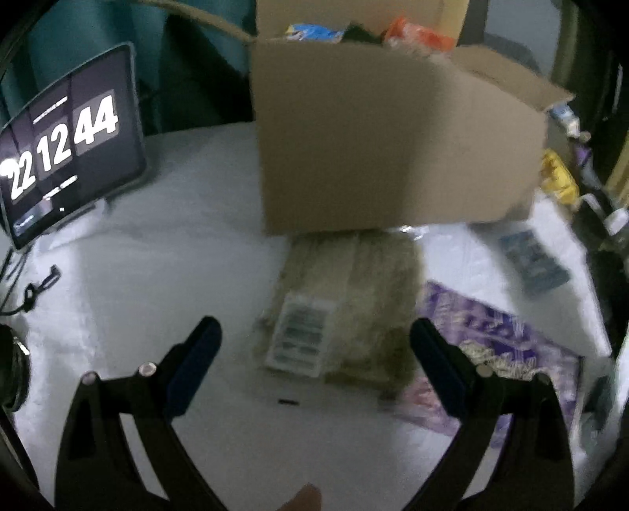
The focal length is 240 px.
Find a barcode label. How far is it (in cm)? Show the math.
Pixel: (298, 348)
Opposite edges: (275, 328), (328, 341)
Size in the image = √((328 − 275)² + (341 − 328)²) = 55 px
Real size ≈ 3.1 cm
Depth = focal length × real size ÷ size in the image = 240 × 3.1 ÷ 55 = 13.5 cm
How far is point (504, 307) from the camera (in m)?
0.140
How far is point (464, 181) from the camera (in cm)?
13.7
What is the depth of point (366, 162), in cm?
12.0
